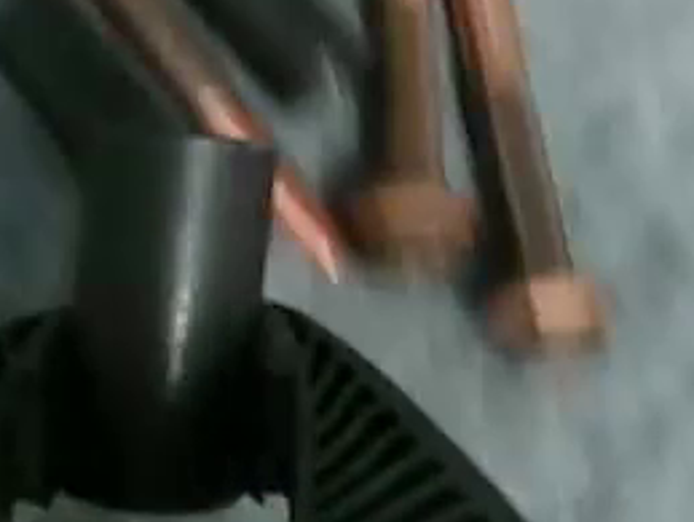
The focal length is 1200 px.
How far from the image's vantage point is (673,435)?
0.180 m

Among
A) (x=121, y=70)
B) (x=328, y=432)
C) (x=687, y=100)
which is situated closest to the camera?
(x=328, y=432)

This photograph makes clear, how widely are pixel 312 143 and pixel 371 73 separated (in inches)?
0.60

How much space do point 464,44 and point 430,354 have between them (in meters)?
0.050

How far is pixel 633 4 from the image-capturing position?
207 mm

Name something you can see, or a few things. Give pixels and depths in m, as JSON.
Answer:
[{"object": "dark sleeve", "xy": [167, 247], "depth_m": 0.121}]

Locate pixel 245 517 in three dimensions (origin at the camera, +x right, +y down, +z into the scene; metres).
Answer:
(-0.013, 0.033, 0.159)

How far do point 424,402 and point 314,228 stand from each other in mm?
28

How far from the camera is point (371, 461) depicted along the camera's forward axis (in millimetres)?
105

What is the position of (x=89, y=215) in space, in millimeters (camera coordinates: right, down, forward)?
(-27, -5, 125)

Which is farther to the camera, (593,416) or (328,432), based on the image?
(593,416)

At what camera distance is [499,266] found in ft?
0.588

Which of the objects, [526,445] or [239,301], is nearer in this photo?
[239,301]

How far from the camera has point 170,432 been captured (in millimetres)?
121

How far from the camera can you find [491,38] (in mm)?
186

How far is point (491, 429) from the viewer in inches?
6.75

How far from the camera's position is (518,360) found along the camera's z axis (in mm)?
176
